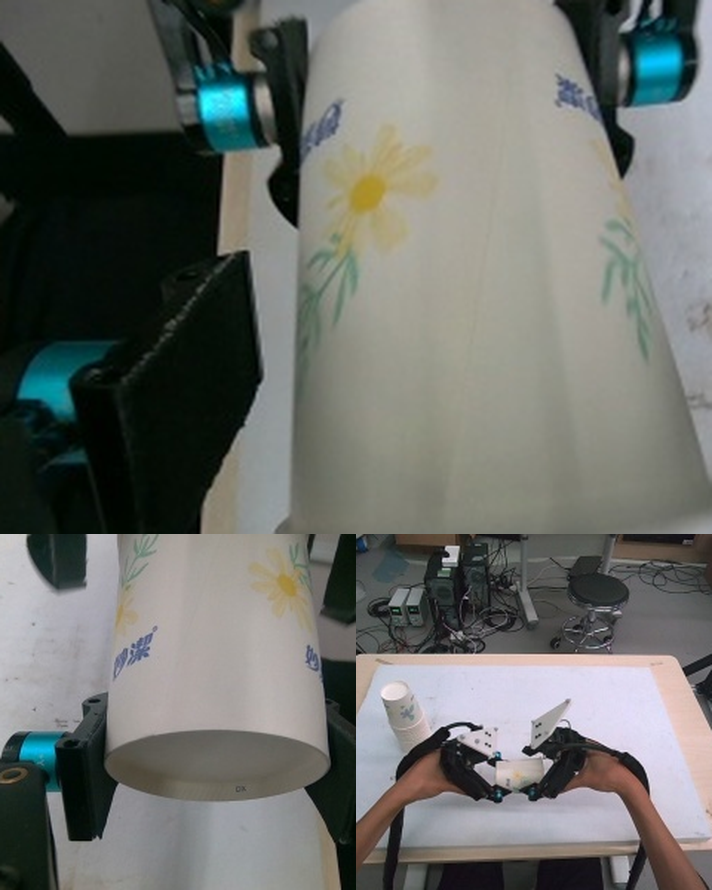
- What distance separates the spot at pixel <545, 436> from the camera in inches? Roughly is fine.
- 3 in
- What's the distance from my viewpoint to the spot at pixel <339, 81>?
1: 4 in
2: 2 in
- 1
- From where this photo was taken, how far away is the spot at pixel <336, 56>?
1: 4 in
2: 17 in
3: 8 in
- 1
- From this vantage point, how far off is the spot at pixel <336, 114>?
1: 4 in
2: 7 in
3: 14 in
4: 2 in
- 1
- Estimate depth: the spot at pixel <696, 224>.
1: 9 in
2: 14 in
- 1
